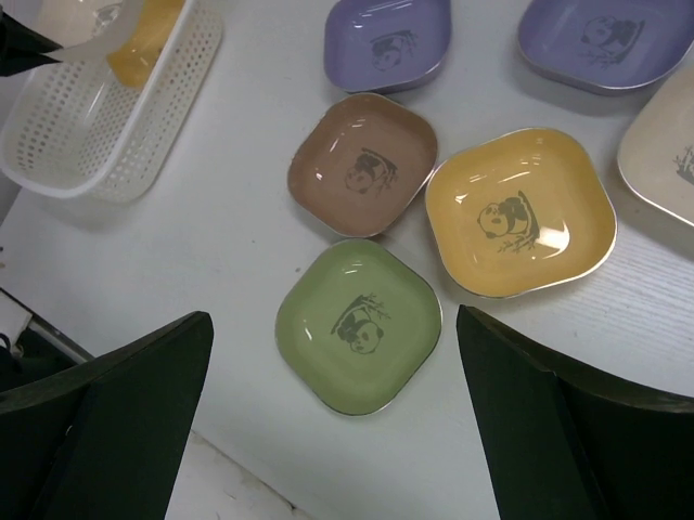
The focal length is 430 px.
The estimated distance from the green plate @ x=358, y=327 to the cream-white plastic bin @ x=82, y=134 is 53.9 cm.
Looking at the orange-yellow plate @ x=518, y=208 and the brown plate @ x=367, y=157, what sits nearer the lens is the orange-yellow plate.
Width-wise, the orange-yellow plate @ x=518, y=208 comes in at 14.1 cm.
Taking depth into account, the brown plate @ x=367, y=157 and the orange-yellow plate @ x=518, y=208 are 16.8 cm apart.
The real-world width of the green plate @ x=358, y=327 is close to 13.9 cm.
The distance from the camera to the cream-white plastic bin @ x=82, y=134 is 64.6 cm.
